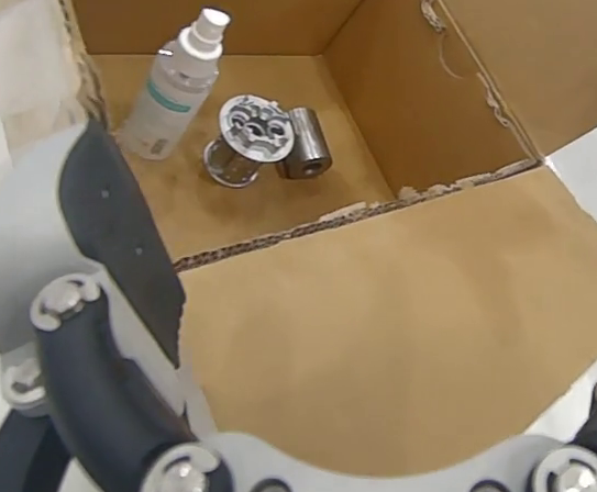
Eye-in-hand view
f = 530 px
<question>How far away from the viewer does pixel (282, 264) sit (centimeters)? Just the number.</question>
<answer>23.5</answer>
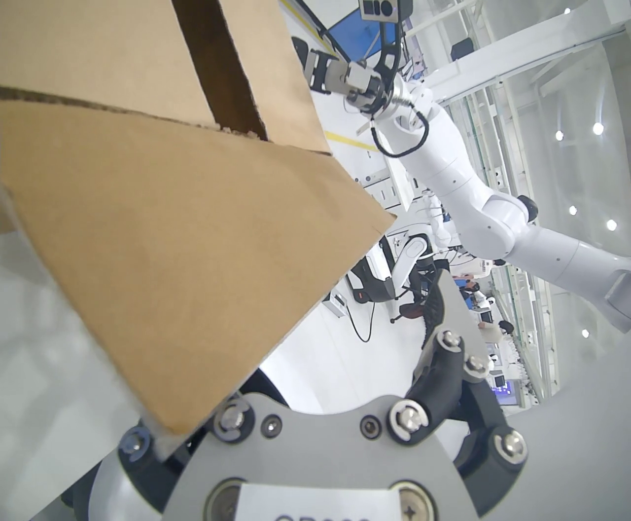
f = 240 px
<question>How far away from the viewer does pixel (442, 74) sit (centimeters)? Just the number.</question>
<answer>481.3</answer>
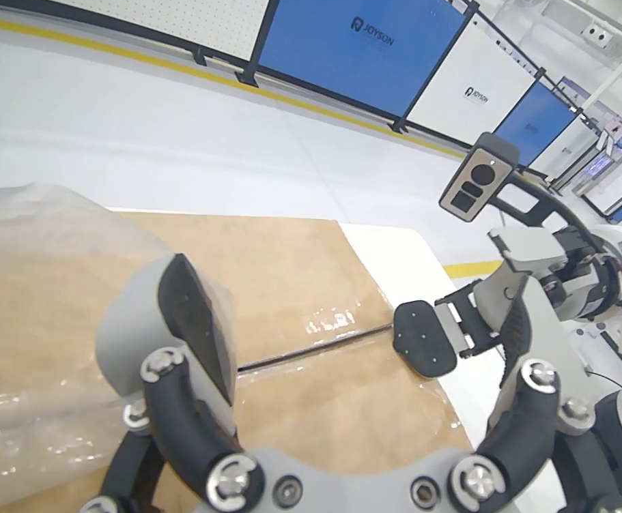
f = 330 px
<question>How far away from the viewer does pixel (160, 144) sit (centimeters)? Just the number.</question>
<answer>148.7</answer>
